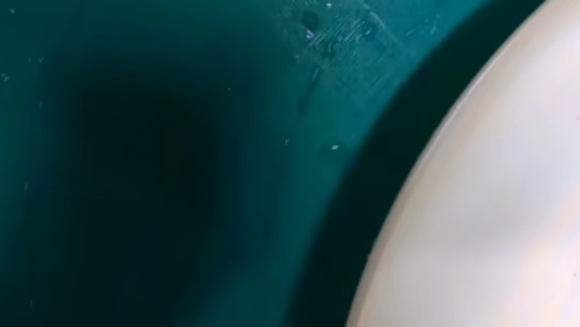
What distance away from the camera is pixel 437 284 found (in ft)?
0.35

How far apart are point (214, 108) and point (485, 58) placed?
1.93 inches

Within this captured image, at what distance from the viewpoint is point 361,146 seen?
10.3 centimetres

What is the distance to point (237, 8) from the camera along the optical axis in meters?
0.10

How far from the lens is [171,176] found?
0.328ft

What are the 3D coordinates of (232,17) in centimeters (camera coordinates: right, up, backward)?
(-0.9, 2.4, -9.8)

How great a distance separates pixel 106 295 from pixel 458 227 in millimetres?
63

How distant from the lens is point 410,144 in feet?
0.34

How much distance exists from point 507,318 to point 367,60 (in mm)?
56

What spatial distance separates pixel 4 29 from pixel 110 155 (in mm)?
24

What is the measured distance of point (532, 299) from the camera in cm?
10.9

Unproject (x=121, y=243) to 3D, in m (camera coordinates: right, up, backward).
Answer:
(-0.028, -0.014, -0.100)

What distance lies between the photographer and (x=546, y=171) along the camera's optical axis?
0.347ft

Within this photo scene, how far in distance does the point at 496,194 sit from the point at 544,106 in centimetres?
1.8

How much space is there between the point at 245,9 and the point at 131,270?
1.88 inches

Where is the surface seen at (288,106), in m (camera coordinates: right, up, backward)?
(0.000, 0.010, -0.101)

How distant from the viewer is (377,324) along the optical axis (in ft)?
0.34

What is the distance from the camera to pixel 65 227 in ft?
0.32
